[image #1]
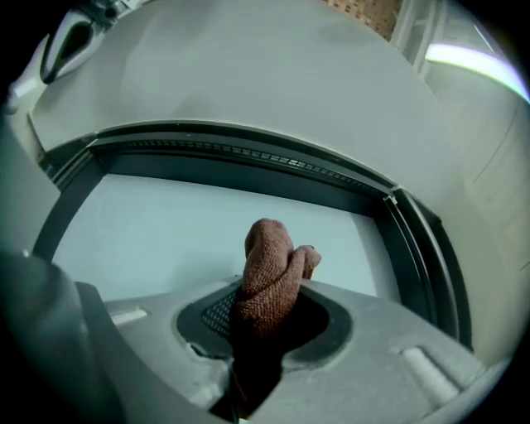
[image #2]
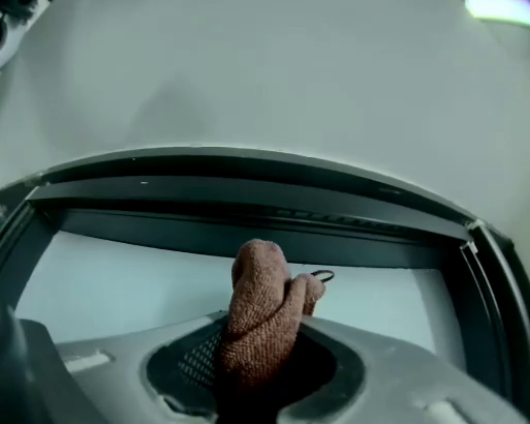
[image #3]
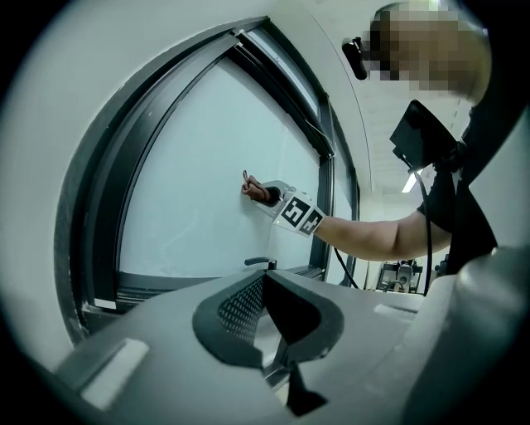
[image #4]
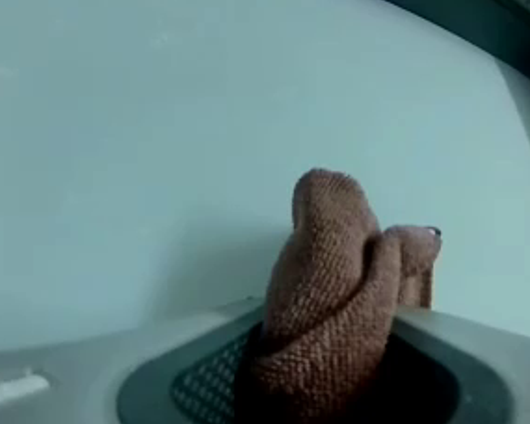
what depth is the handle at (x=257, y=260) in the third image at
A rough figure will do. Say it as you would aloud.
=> Thirty-five centimetres
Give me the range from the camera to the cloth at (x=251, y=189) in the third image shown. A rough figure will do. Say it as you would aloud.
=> Thirty-two centimetres
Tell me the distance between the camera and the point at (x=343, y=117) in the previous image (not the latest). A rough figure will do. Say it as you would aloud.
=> One hundred twenty-seven centimetres
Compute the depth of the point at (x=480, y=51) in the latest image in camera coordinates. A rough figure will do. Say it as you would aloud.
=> Twenty-three centimetres
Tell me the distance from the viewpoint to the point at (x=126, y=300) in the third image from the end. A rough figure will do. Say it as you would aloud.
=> Twelve centimetres
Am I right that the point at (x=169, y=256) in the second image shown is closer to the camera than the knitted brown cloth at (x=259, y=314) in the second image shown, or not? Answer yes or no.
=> No
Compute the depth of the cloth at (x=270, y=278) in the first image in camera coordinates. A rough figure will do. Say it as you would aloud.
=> Seven centimetres
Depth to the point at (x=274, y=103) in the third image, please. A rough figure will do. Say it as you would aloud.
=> Forty-eight centimetres
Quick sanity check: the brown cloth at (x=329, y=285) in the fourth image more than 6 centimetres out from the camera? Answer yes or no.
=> Yes
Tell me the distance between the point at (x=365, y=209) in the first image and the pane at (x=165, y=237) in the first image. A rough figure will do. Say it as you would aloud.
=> Forty-three centimetres
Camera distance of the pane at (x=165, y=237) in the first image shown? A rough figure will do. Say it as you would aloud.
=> Fifteen centimetres
